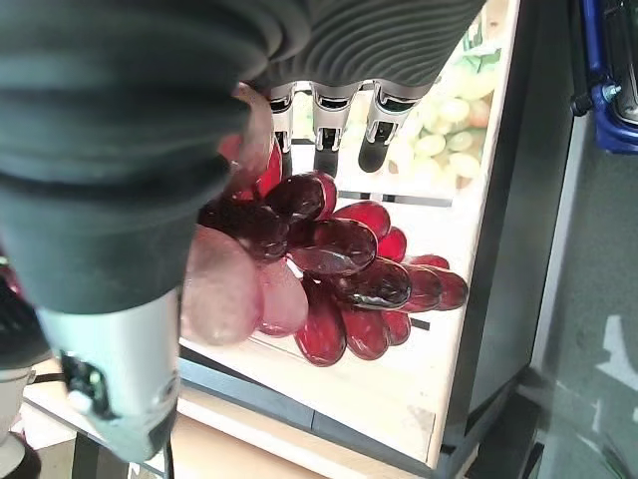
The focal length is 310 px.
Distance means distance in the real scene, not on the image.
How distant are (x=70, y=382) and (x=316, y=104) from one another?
0.121 meters

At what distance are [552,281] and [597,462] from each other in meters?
0.304

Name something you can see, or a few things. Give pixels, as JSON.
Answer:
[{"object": "grapes", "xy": [339, 268]}]

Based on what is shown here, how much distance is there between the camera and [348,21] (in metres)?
0.067

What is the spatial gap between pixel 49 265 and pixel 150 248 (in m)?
0.019

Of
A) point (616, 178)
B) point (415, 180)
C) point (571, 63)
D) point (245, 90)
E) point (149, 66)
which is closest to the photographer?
point (149, 66)

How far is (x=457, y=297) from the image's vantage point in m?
0.122

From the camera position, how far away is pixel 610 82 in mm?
248

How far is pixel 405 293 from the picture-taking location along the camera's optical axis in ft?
0.322

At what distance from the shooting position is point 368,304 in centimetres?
10.0

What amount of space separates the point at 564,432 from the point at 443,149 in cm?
57.2

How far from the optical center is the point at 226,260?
104 millimetres

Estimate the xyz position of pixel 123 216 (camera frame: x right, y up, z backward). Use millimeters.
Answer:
(-34, 8, -61)

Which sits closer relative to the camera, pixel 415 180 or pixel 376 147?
pixel 376 147

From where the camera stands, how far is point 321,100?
11.8 cm

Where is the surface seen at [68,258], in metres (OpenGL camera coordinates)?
(-0.047, -0.001, -0.064)

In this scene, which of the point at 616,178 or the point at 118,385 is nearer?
the point at 118,385

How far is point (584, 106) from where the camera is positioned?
0.877 feet
